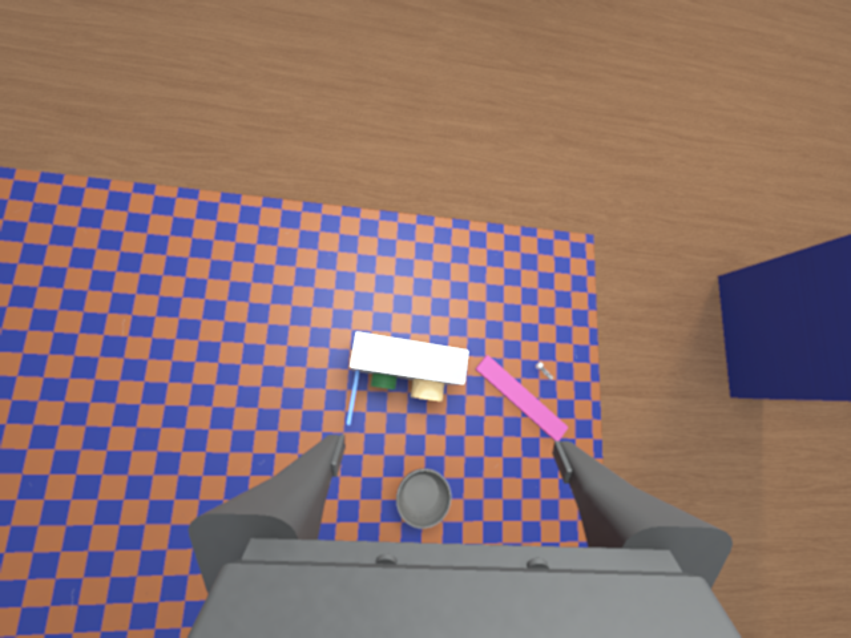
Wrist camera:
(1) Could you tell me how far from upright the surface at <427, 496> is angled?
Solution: 90 degrees
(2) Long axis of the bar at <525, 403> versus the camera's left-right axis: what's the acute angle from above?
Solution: 41 degrees
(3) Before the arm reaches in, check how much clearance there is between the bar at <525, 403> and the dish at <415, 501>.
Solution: 0.13 meters
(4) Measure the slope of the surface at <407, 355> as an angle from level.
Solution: 0 degrees
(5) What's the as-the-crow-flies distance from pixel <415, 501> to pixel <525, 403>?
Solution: 0.19 meters
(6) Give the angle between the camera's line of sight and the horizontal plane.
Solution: 76 degrees
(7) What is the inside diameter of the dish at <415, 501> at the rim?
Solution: 0.06 meters
